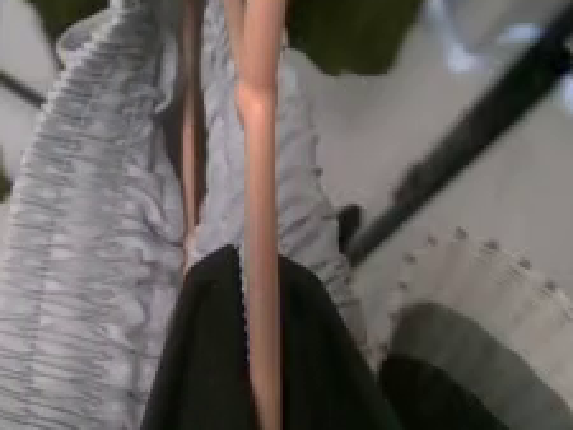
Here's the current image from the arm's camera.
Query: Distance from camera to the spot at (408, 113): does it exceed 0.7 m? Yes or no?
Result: Yes.
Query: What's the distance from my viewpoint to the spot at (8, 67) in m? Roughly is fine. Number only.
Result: 1.3
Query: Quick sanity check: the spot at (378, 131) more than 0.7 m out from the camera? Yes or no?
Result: Yes.
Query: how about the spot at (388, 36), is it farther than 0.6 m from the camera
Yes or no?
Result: Yes.
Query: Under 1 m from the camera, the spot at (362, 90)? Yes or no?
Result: No.
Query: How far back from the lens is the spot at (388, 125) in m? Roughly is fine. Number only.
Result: 1.4
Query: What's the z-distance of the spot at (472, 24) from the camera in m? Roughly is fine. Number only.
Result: 1.5
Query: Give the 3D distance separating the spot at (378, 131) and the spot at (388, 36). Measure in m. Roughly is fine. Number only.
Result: 0.6
